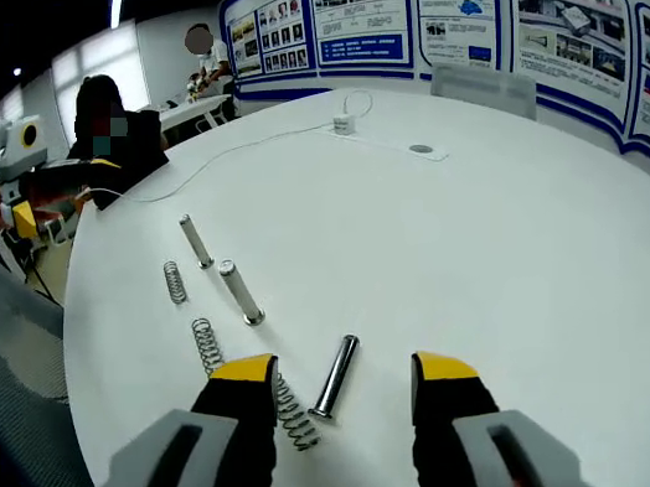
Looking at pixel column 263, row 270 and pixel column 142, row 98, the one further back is pixel column 142, row 98.
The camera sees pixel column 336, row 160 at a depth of 40 cm.
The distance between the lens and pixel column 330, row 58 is 229 cm.
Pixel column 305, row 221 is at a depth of 28 cm.
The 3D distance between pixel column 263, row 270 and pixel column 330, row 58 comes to 287 cm.
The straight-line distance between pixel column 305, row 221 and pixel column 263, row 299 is 11 cm.
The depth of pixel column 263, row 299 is 21 cm.
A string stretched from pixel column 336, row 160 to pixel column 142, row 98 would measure 453 cm.
